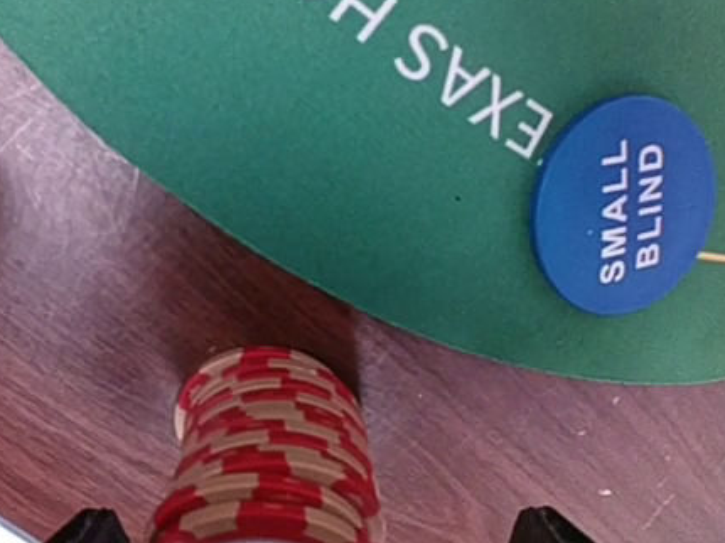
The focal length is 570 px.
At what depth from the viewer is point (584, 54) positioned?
103 millimetres

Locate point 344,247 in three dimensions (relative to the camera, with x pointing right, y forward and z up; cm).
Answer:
(-0.3, 11.0, 0.5)

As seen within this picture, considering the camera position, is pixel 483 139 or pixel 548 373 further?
pixel 548 373

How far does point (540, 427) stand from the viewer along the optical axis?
5.52 inches

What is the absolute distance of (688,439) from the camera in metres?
0.15

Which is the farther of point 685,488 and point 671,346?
point 685,488

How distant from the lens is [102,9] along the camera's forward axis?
0.282 ft

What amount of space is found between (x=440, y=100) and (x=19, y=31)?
0.261 feet

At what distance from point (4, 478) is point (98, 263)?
0.07m

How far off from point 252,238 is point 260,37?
37 mm

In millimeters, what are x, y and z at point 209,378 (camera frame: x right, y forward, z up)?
(-32, 115, -23)

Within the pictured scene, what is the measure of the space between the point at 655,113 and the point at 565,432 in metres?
0.08

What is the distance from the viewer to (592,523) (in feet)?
0.53

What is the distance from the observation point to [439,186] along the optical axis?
0.355 feet

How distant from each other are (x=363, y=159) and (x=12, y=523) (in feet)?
0.45

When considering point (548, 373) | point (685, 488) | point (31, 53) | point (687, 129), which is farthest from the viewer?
point (685, 488)

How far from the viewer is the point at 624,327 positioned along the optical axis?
5.09 inches

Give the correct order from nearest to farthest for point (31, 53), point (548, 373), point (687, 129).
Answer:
point (31, 53) → point (687, 129) → point (548, 373)

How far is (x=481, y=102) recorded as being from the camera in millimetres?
103

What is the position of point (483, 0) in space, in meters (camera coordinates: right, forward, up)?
(0.023, 0.096, 0.049)

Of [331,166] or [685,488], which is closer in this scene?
[331,166]

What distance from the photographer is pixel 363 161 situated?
104 mm

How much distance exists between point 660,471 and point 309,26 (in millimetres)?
162
